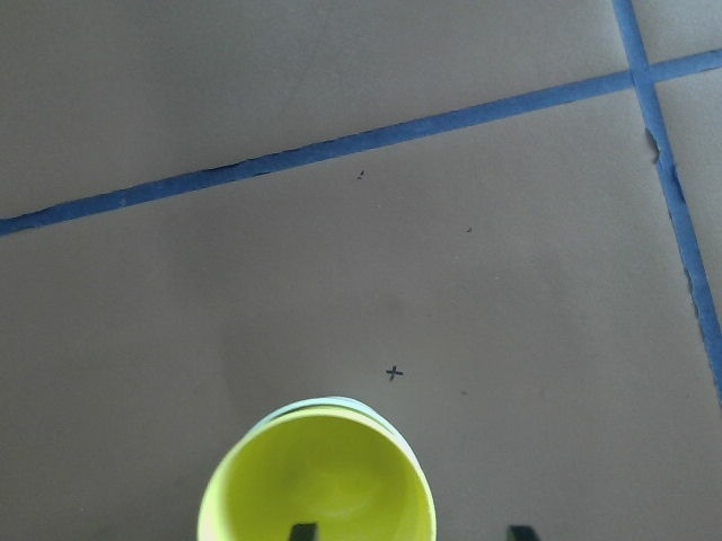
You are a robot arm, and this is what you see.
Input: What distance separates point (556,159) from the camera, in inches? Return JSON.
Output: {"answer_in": 10.9}
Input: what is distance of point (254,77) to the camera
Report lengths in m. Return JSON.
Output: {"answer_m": 0.282}
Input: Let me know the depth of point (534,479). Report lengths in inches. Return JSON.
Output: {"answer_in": 10.5}
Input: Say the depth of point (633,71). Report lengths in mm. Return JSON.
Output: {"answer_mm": 278}
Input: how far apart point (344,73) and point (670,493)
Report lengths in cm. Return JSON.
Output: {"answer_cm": 27.7}
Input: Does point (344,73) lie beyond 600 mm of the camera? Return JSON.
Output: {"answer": false}
